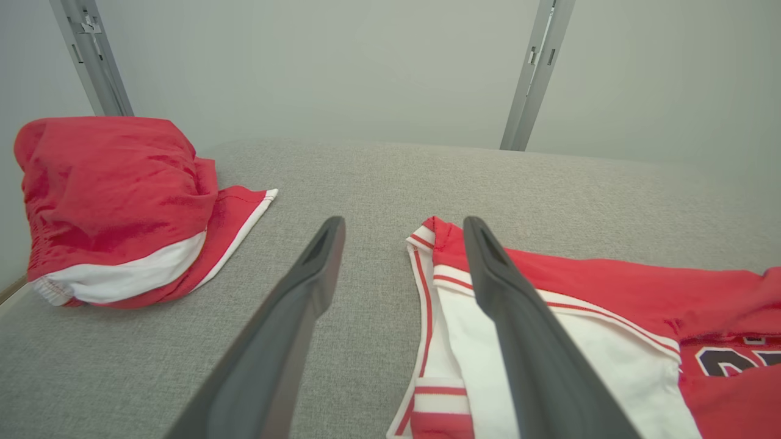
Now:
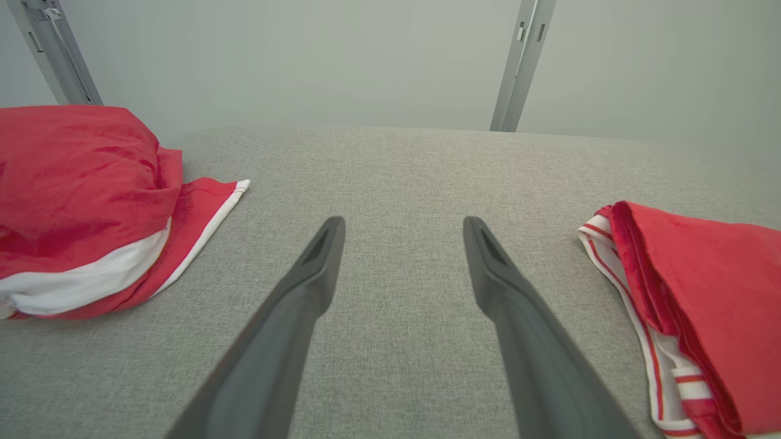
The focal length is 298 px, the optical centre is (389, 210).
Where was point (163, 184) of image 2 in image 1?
[203, 190]
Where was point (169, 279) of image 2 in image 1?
[207, 276]
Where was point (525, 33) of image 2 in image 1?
[536, 56]
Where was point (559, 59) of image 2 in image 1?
[569, 82]
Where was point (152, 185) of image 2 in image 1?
[194, 191]
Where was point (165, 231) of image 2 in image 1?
[204, 233]
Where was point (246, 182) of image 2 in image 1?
[275, 191]
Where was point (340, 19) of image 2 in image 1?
[360, 41]
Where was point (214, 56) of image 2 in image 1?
[240, 71]
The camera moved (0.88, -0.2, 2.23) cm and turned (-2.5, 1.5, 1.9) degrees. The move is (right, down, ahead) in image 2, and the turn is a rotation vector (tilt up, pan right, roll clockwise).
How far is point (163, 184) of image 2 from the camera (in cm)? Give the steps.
Match in image 1: (203, 190)
Lens distortion: small
Without the rotation = (203, 190) rotated by (2.5, -1.5, -1.9) degrees = (191, 183)
Parallax in x = 191 - 163 = 28 px
Pixels from centre = 191 - 389 = -198 px
Depth = (focal length * move right - pixels from centre * move ahead) / parallax = (298 * 0.88 - (-198) * 2.23) / 28 = (262.24 - (-441.54)) / 28 = 703.78 / 28 = 25.1 cm
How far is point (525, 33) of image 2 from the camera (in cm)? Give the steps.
Match in image 1: (536, 56)
Lens distortion: small
Without the rotation = (536, 56) rotated by (2.5, -1.5, -1.9) degrees = (524, 36)
Parallax in y = 36 - 33 = 3 px, too small to triangulate
Depth ≈ 65.3 cm
